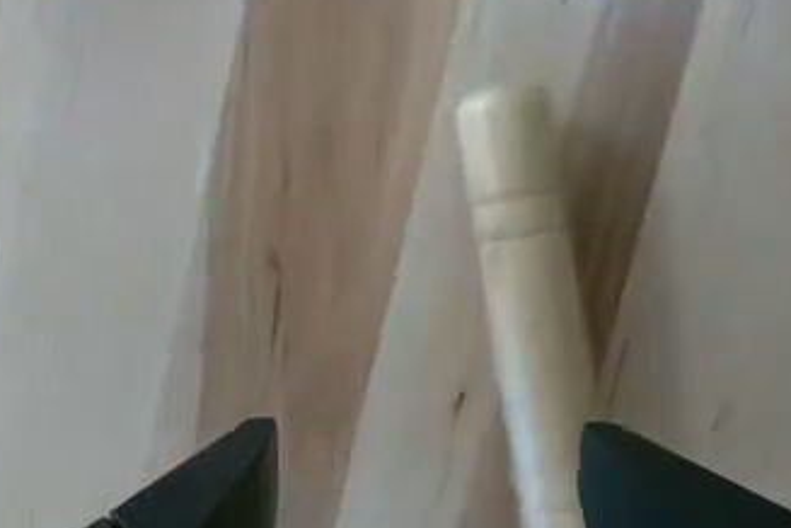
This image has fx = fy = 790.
Alignment to the wooden-handled rake @ x=528, y=325, two components please: lateral and vertical. right by 0.9 in / up by 0.2 in
Work out how far the wooden-handled rake @ x=528, y=325 is from the camera's viewpoint. approx. 6.0 in
